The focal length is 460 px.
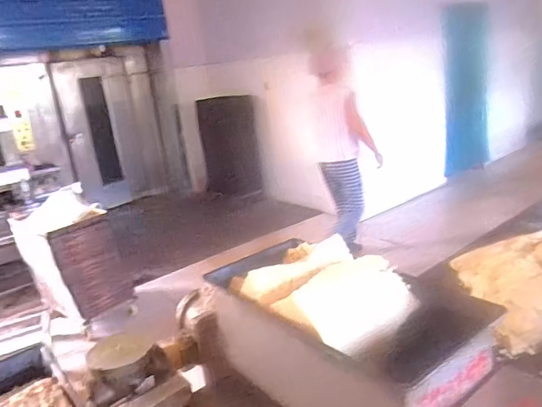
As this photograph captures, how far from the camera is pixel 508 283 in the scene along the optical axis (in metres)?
1.47

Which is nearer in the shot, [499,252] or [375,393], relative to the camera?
[375,393]

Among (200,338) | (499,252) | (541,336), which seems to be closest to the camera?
(200,338)

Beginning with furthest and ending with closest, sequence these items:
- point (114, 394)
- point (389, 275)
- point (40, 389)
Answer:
point (114, 394), point (389, 275), point (40, 389)

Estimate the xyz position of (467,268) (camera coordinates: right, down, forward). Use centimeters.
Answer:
(71.8, 23.7, 169.3)

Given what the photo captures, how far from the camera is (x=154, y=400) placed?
84.2 centimetres

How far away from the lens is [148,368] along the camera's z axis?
88.5 cm

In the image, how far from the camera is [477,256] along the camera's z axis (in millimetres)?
1639

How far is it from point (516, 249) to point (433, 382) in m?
1.10

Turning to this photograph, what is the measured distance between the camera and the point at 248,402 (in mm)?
889

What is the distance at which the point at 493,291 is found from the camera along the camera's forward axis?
152.0 centimetres

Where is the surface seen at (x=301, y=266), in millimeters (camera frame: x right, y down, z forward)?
(51, 105, 776)

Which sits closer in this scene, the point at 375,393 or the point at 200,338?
the point at 375,393

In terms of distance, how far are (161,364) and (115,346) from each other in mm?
97

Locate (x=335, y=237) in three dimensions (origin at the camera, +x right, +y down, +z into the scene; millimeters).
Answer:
(118, 62, 852)

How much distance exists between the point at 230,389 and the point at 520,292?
3.105ft

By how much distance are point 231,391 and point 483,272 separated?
108.0 cm

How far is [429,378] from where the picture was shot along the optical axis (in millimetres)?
585

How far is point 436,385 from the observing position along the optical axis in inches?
23.23

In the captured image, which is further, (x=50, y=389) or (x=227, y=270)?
(x=227, y=270)

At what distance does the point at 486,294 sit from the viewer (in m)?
1.56

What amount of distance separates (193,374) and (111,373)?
0.508 ft

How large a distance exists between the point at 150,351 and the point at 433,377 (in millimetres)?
550
